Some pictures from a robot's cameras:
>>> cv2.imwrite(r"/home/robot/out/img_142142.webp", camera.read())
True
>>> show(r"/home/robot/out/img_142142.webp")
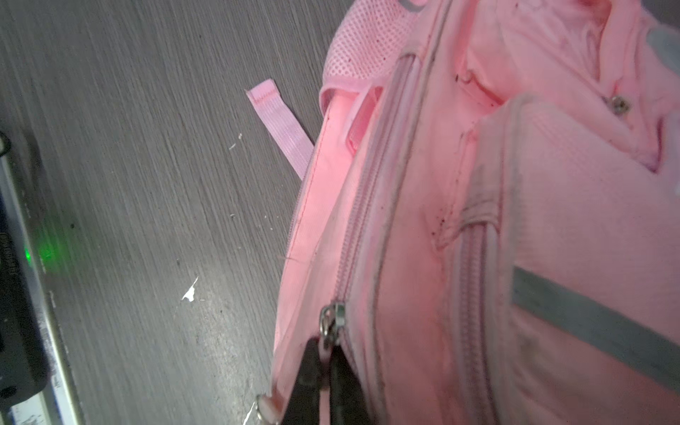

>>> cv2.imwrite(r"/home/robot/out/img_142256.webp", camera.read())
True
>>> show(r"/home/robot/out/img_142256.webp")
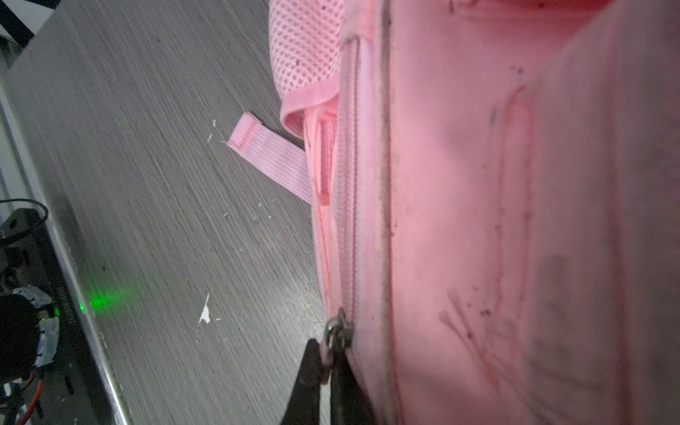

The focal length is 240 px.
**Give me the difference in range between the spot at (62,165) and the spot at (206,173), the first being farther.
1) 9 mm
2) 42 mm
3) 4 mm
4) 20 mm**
2

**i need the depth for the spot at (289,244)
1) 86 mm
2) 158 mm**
2

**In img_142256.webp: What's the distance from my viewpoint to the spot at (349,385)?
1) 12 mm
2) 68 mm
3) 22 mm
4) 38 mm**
2

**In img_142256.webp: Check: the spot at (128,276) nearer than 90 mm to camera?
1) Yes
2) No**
2

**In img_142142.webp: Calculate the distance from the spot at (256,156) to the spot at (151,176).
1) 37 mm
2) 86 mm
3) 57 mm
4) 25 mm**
2

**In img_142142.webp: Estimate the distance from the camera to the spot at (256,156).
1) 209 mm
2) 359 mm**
1

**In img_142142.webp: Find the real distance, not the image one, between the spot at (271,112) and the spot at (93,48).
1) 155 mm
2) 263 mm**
1

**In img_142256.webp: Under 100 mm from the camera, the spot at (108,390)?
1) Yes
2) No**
2

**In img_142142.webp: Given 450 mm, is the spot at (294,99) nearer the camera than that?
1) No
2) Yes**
2

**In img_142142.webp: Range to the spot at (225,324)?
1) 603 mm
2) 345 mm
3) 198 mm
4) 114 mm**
3

